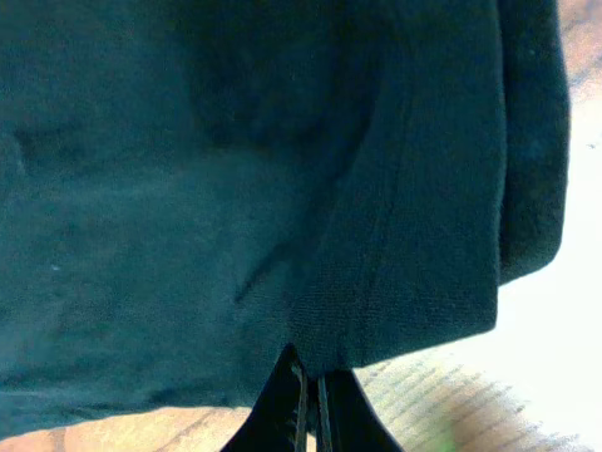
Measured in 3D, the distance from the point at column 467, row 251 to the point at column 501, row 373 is 2 inches.
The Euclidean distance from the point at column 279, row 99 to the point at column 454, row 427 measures 5 inches.
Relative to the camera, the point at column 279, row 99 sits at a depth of 5 inches.
